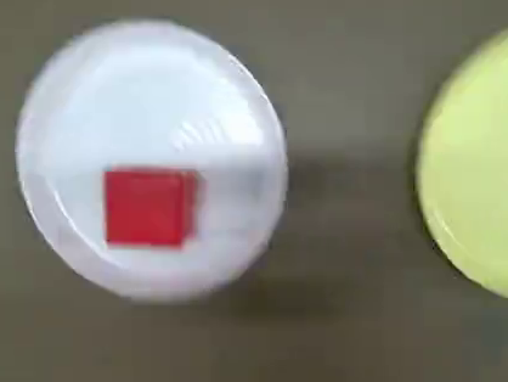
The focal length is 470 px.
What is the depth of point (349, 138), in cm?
32.6
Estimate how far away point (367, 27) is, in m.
0.311
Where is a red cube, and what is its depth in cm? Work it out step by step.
Location: (150, 201)
Opposite edges: (105, 205), (193, 209)
Apparent size = √((193 − 105)² + (209 − 205)²) = 88 px
True size ≈ 5.5 cm
Distance from the camera = focal length × true size ÷ apparent size = 470 × 5.5 ÷ 88 = 29.4 cm
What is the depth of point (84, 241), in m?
0.342
